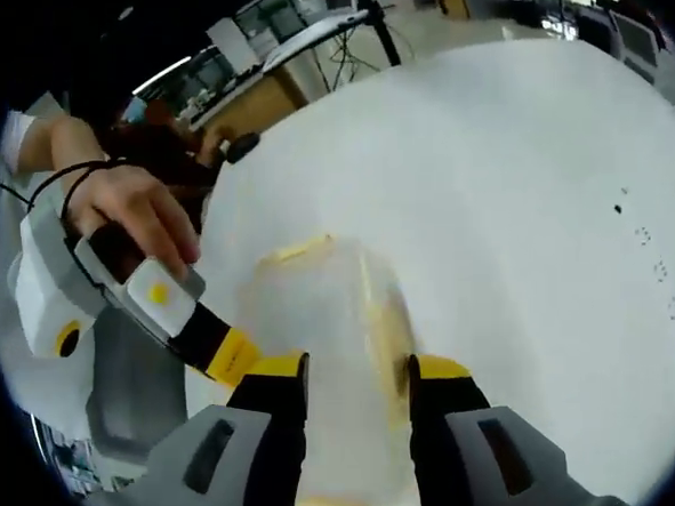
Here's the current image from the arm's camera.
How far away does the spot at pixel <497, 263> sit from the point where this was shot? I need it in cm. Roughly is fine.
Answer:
17 centimetres.
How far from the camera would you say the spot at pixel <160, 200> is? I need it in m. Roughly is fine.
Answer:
0.11 metres.
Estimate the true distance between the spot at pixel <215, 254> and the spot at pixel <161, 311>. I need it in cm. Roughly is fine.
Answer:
31 centimetres.
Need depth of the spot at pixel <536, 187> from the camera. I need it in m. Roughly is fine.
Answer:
0.17 metres.
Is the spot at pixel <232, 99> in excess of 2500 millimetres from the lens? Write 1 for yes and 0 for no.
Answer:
0
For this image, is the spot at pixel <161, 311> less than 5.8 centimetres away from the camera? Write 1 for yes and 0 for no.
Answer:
0
